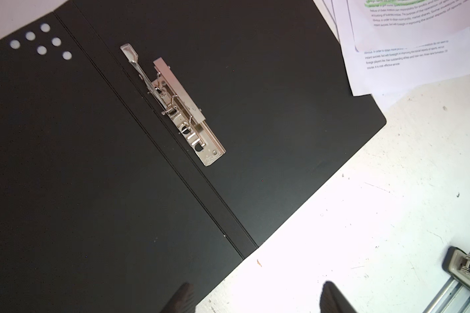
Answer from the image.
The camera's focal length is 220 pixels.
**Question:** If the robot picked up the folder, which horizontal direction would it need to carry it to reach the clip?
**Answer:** right

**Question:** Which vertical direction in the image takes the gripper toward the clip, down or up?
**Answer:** up

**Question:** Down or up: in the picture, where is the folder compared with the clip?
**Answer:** down

